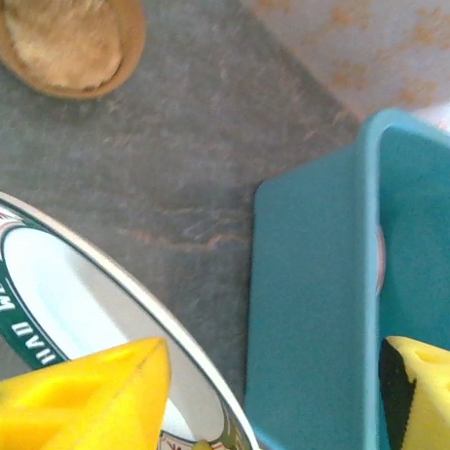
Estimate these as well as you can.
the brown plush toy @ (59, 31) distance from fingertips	27.9 cm
